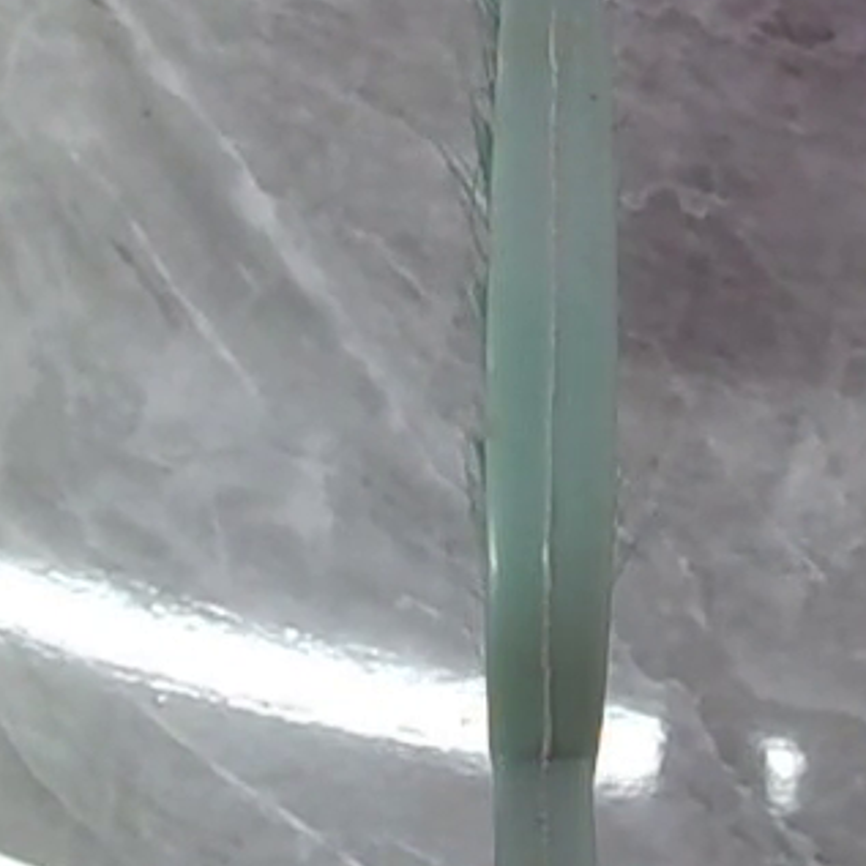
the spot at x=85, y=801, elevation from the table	0.0 inches.
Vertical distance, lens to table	10.4 inches.
